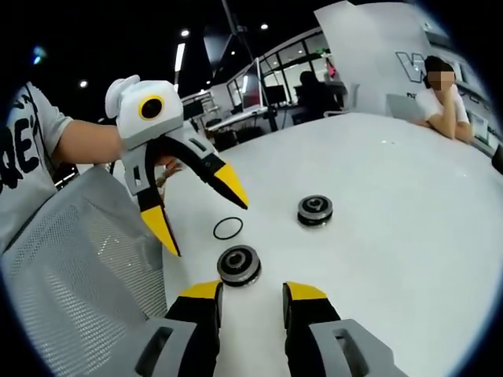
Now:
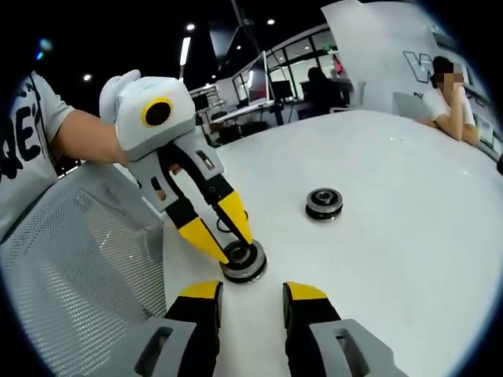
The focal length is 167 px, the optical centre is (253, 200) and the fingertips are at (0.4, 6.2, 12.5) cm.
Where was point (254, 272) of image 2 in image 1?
[250, 276]
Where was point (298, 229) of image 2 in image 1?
[291, 235]
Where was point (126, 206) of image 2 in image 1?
[124, 213]
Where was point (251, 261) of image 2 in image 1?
[246, 266]
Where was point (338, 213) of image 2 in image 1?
[328, 219]
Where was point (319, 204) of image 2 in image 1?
[310, 211]
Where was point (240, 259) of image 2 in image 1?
[236, 264]
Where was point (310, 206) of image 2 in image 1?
[301, 214]
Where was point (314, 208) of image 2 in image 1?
[306, 215]
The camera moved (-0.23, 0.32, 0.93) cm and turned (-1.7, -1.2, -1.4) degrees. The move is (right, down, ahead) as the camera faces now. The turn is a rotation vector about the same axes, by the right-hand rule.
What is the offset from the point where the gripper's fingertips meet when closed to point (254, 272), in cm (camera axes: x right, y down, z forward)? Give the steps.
Match in image 1: (250, 276)
Lens distortion: small
Without the rotation = (250, 276) rotated by (1.7, 1.2, 1.4) degrees = (252, 270)
Shift in x = 252 − 254 = -2 px, too small to triangulate
Depth ≈ 12.7 cm
Right of the camera ≈ 0.1 cm
Down from the camera ≈ 5.9 cm
Offset = (right, down, depth) − fingertips = (0.1, 5.9, 12.7) − (0.4, 6.2, 12.5) = (-0.3, -0.3, 0.2) cm
Would closing now pinch that exact spot? yes
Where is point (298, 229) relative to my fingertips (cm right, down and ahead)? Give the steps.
Match in image 1: (291, 235)
Lens distortion: small
Without the rotation = (291, 235) rotated by (1.7, 1.2, 1.4) degrees = (294, 231)
Shift in x = 294 − 298 = -4 px, too small to triangulate
Depth ≈ 17.1 cm
Right of the camera ≈ 4.8 cm
Down from the camera ≈ 3.1 cm
Offset = (right, down, depth) − fingertips = (4.8, 3.1, 17.1) − (0.4, 6.2, 12.5) = (4.4, -3.1, 4.6) cm
Would closing now pinch that exact spot? no
